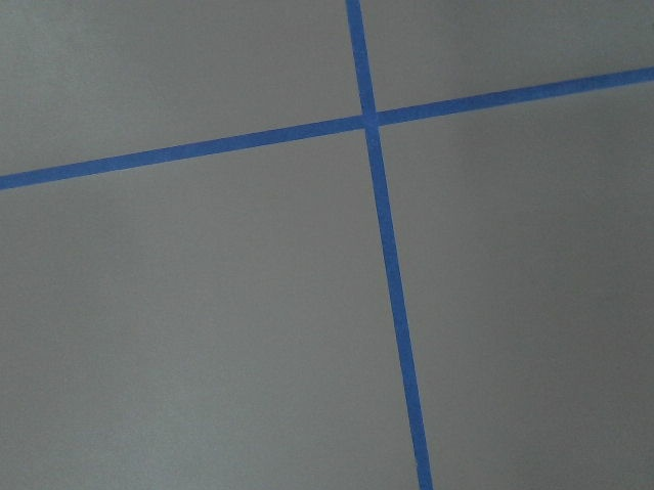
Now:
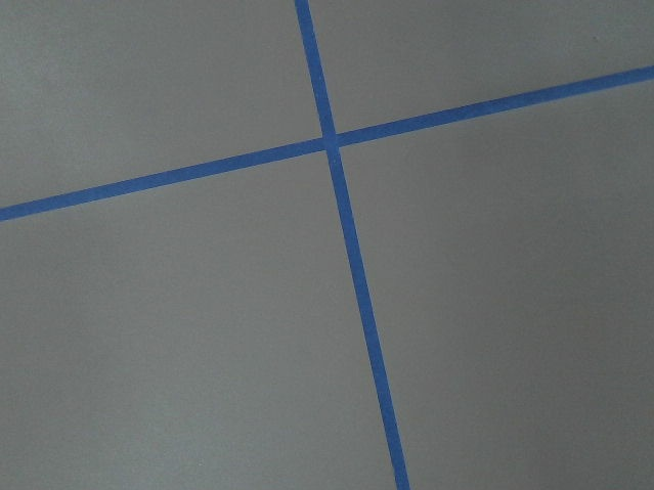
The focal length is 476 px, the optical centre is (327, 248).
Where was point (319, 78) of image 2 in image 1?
[362, 52]
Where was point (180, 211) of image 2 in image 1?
[207, 185]
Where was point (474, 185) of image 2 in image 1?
[518, 174]
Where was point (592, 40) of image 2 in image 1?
[649, 28]
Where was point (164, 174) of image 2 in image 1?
[192, 145]
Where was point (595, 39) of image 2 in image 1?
[652, 27]
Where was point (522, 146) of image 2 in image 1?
[570, 135]
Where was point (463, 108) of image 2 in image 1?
[510, 92]
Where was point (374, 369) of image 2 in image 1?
[402, 362]
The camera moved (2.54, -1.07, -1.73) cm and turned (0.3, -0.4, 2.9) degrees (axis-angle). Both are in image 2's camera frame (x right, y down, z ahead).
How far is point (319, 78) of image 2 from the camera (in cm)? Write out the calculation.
Same point in image 1: (362, 52)
Lens distortion: small
With the camera's turn undone = (362, 52) rotated by (-0.3, 0.4, -2.9) degrees = (355, 53)
Parallax in x = 355 - 319 = 36 px
Pixels from centre = 355 - 327 = 28 px
Depth = (focal length · move right - pixels from centre · move ahead) / parallax = (476 · 2.54 - 28 · (-1.73)) / 36 = (1209.04 - (-48.44)) / 36 = 1257.48 / 36 = 34.9 cm
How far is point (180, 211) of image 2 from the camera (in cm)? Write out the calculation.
Same point in image 1: (207, 185)
Lens distortion: small
With the camera's turn undone = (207, 185) rotated by (-0.3, 0.4, -2.9) degrees = (208, 194)
Parallax in x = 208 - 180 = 28 px
Pixels from centre = 208 - 327 = -119 px
Depth = (focal length · move right - pixels from centre · move ahead) / parallax = (476 · 2.54 - (-119) · (-1.73)) / 28 = (1209.04 - 205.87) / 28 = 1003.17 / 28 = 35.8 cm
